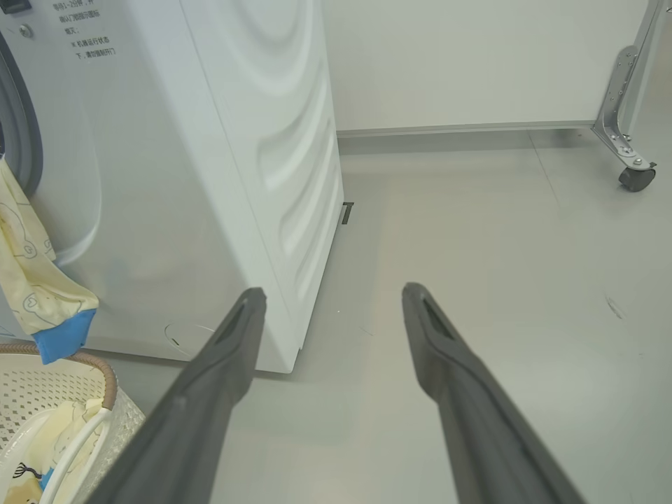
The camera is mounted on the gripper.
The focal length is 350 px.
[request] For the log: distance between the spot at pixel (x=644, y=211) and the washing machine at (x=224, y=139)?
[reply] about 79.7 cm
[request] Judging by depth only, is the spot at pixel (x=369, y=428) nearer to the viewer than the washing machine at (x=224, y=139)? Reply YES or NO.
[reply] NO
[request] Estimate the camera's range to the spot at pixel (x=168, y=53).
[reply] about 21.3 cm
